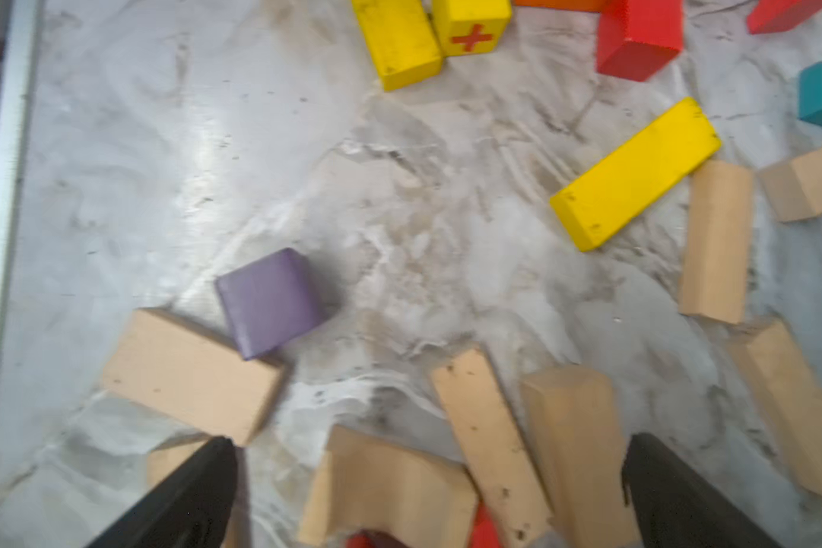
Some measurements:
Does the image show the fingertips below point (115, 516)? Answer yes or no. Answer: No.
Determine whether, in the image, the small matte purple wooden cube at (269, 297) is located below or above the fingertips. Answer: The small matte purple wooden cube at (269, 297) appears above the fingertips in the image.
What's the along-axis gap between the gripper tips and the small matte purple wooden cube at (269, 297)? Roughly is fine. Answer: 6 centimetres ahead.
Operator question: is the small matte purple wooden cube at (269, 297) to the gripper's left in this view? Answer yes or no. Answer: yes
